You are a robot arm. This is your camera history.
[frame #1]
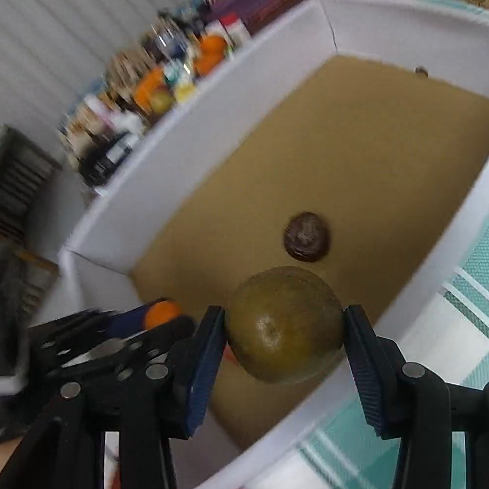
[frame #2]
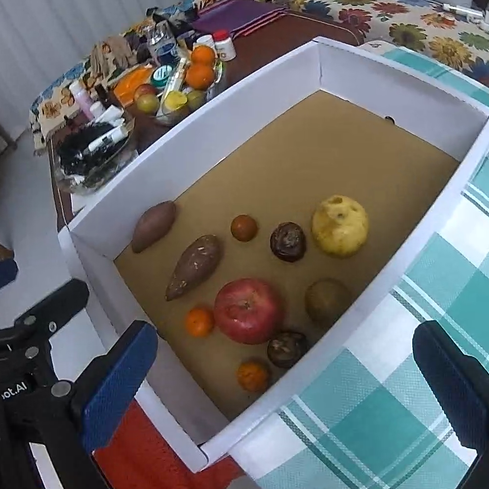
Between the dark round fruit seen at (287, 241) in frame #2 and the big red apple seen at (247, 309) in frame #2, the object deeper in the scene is the dark round fruit.
